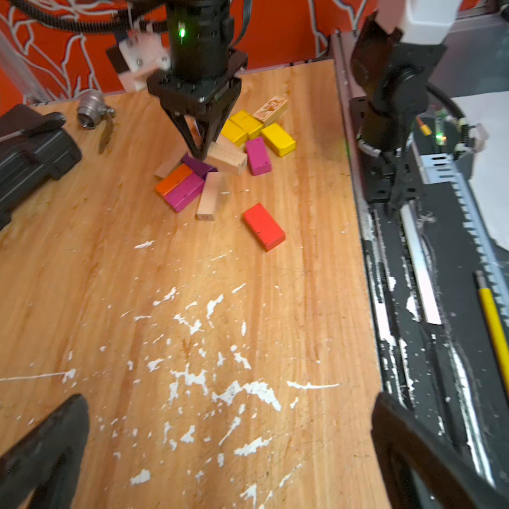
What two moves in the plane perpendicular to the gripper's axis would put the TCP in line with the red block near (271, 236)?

right 5.4 centimeters and down 6.7 centimeters

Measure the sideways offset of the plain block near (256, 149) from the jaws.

right 4.3 centimeters

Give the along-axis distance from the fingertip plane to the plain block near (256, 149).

39.9 centimeters

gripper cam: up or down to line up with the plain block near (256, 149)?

up

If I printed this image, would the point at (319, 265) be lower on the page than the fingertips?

no

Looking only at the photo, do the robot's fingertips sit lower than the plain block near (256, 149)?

yes

